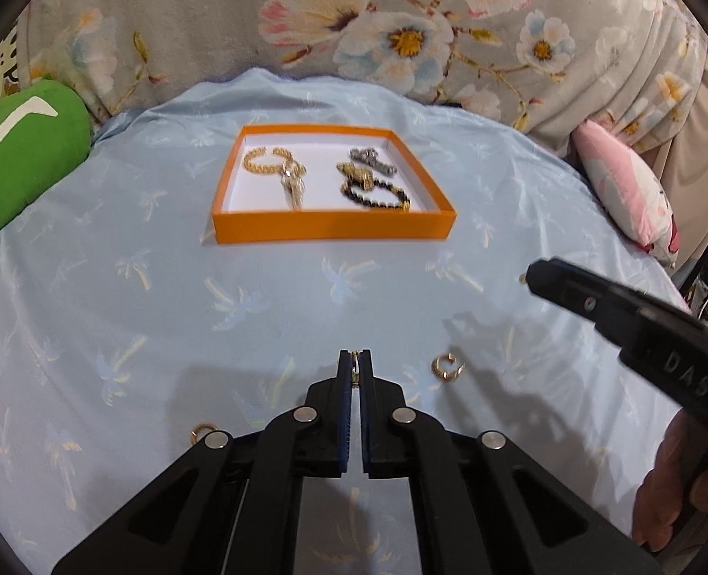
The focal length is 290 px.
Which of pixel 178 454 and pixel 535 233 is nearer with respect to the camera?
pixel 178 454

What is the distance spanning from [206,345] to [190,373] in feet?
0.070

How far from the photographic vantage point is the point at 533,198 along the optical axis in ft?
1.220

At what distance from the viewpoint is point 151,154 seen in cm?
29.2

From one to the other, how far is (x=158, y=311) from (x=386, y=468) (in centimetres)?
17.7

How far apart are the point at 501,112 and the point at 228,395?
717mm

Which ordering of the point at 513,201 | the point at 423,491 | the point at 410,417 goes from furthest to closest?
the point at 513,201 > the point at 410,417 > the point at 423,491

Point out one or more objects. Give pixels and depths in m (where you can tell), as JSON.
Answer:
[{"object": "gold ear cuff", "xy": [445, 368], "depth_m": 0.173}, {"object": "orange tray", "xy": [332, 226], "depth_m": 0.224}, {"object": "gold bangle", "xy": [266, 162]}, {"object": "gold ring", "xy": [199, 429]}, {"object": "pink pillow", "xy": [631, 190]}, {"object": "green cushion", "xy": [23, 152]}]

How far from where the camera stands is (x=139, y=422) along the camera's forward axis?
0.378ft

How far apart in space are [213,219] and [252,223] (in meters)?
0.031

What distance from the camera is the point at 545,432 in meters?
0.146

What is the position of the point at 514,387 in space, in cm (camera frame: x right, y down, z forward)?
(11.1, 7.0, 16.9)

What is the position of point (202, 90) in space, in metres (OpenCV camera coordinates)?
(-0.253, -0.326, 0.344)

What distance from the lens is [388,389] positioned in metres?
0.093

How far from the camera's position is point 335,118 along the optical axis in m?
0.379

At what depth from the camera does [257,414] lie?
0.137 meters

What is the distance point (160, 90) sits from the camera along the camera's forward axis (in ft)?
1.113

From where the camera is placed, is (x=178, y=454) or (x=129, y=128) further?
(x=129, y=128)
